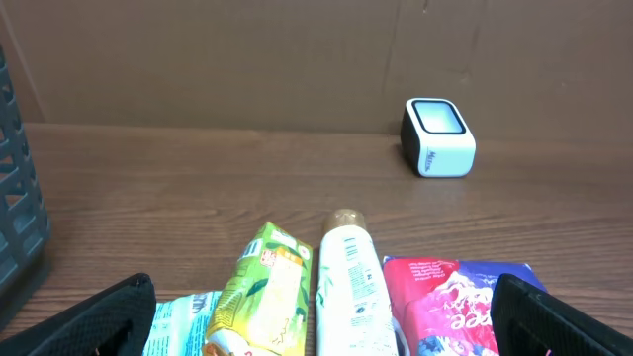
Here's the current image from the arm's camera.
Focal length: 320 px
After rotating the photo 90 degrees counterclockwise, is the pouch higher or lower than the scanner? Format: JSON
=> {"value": "lower"}
Suppose the scanner gets bumped rightward in the photo. Does that move it toward the centre? Format: JSON
=> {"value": "no"}
Suppose a depth sensor's output is colored so far things are bright and near things are dark. Which of the scanner or the pouch shows up darker? Format: JSON
=> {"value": "the pouch"}
Plotting raw top-origin pixel (x, y) centers on a standard y-up chart, which point sits nearer the chart's bottom, the pouch or the scanner? Format: JSON
=> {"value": "the scanner"}
Which fits the blank to make this true, closer to or farther from: 'the scanner is ___ the camera than the pouch'? Format: JSON
=> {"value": "farther from"}
